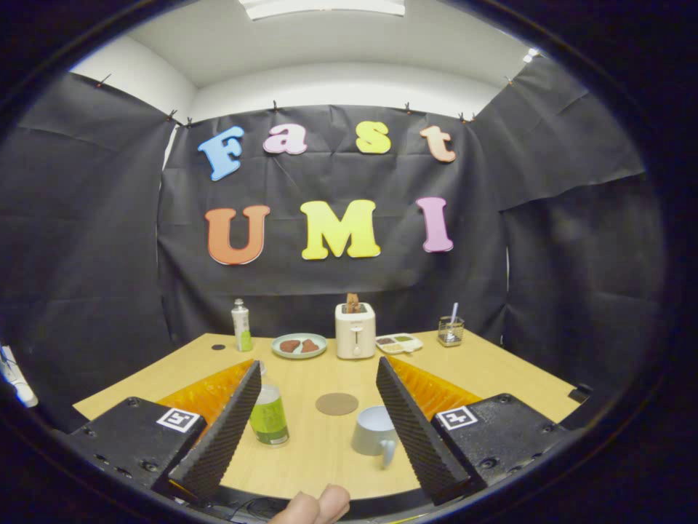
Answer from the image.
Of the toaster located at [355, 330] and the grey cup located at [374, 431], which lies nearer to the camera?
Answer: The grey cup.
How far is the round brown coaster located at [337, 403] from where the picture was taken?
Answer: About 16.7 in.
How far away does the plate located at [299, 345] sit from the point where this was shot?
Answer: About 30.8 in.
